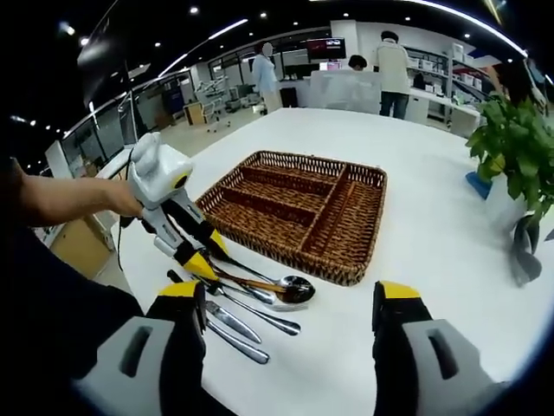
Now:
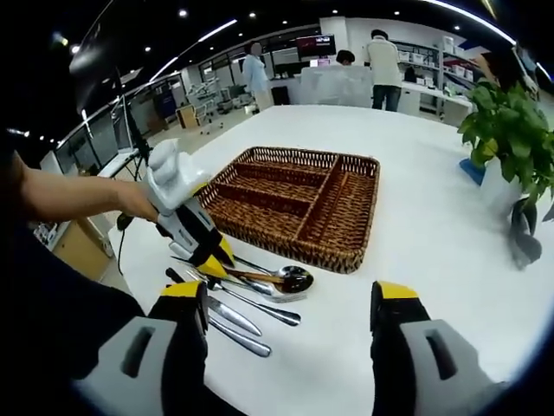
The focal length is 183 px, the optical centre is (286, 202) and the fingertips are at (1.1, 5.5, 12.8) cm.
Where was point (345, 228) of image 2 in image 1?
[350, 239]
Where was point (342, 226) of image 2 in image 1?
[346, 238]
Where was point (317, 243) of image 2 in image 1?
[320, 255]
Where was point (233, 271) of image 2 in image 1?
[235, 278]
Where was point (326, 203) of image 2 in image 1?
[332, 213]
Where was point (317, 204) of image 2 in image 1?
[322, 214]
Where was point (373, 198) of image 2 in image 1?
[379, 210]
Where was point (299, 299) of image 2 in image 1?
[299, 309]
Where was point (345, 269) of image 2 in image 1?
[347, 282]
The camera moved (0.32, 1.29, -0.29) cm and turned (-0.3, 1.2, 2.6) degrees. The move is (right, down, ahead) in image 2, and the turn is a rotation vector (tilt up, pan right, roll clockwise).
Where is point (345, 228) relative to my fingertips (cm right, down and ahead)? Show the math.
Match in image 1: (350, 239)
Lens distortion: small
Corrected for the turn = (350, 239) rotated by (0.3, -1.2, -2.6) degrees = (347, 235)
Disparity in y = 235 - 228 = 7 px, too small to triangulate
Depth by eye: about 29.9 cm
Right of the camera: about 10.0 cm
Down from the camera: about 4.5 cm
Offset = (right, down, depth) - fingertips = (10.0, 4.5, 29.9) - (1.1, 5.5, 12.8) = (8.9, -1.0, 17.1) cm
Between the fingers? no
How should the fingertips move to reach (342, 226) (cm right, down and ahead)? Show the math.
Match in image 1: (346, 238)
Lens distortion: small
Corrected for the turn = (346, 238) rotated by (0.3, -1.2, -2.6) degrees = (343, 234)
Disparity in y = 234 - 226 = 8 px, too small to triangulate
Depth by eye: about 30.4 cm
Right of the camera: about 9.6 cm
Down from the camera: about 4.2 cm
Offset = (right, down, depth) - fingertips = (9.6, 4.2, 30.4) - (1.1, 5.5, 12.8) = (8.5, -1.3, 17.6) cm
Between the fingers? no
